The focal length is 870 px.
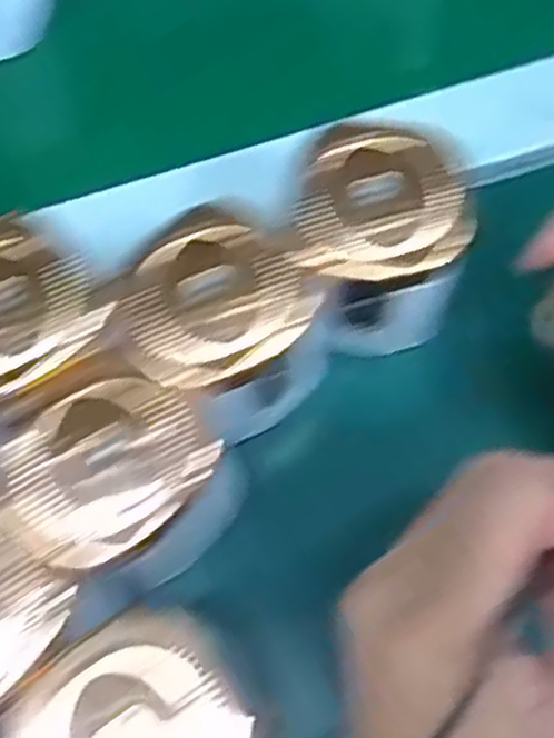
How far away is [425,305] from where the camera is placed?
0.319 m

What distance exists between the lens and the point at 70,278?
26.3 centimetres

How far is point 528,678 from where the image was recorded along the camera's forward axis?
217 mm

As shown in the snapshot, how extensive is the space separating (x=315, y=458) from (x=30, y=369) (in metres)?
0.110

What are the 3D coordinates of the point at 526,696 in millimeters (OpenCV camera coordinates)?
(59, 77, 215)

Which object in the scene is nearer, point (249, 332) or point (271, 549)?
point (249, 332)

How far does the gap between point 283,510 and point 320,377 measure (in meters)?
0.049

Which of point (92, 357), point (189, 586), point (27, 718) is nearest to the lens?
point (27, 718)

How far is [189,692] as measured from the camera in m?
0.228

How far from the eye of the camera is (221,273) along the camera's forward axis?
0.848ft

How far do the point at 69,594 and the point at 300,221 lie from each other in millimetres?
124

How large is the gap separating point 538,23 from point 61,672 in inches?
29.26

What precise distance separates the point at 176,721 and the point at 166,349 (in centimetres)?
9.8

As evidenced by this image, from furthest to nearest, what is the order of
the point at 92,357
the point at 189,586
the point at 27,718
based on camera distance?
1. the point at 189,586
2. the point at 92,357
3. the point at 27,718

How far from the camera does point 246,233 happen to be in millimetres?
263

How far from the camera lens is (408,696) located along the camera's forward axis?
0.655 feet

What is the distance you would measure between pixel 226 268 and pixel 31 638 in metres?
0.114

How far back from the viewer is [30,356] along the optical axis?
25.4 centimetres

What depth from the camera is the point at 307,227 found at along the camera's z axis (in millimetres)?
261

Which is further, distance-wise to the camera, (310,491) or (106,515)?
(310,491)

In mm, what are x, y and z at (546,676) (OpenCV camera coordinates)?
(65, 73, 217)

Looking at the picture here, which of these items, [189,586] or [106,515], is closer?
[106,515]

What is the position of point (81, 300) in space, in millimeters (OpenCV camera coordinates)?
(-59, -21, 261)
